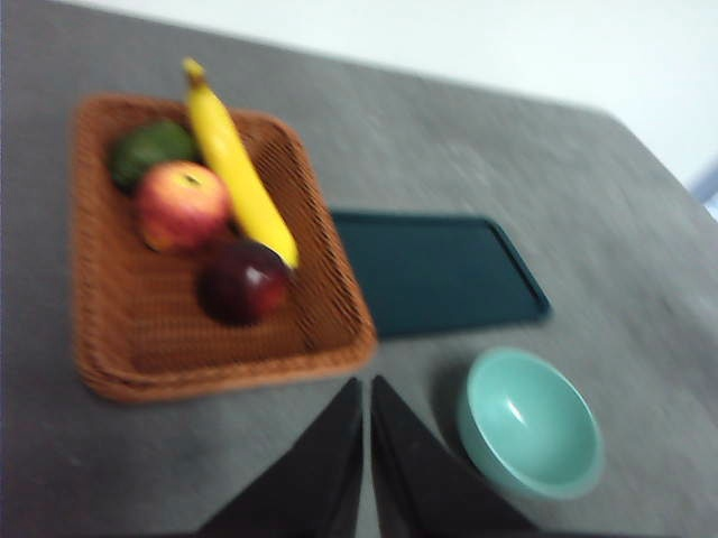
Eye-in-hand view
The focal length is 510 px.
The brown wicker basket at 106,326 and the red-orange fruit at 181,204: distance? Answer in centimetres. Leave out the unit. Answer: 10.5
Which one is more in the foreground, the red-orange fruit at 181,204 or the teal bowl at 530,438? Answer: red-orange fruit
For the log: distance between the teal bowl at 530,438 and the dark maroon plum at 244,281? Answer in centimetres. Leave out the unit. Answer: 28.8
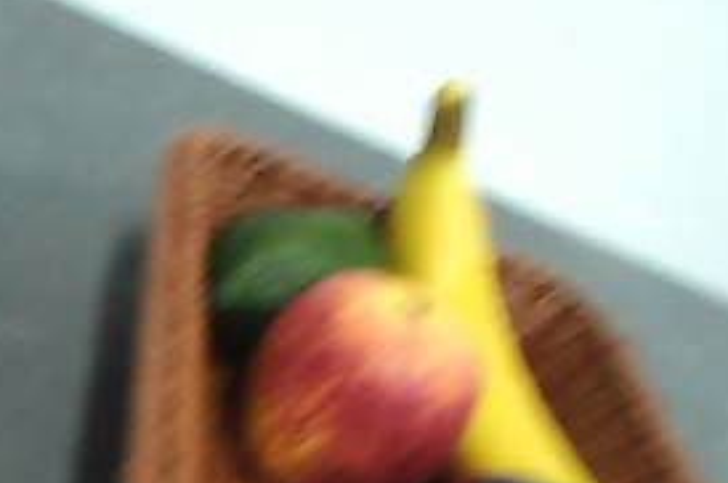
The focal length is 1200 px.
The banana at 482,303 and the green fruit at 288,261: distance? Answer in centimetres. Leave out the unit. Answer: 7.4
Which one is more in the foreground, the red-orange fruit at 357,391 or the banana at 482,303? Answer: red-orange fruit
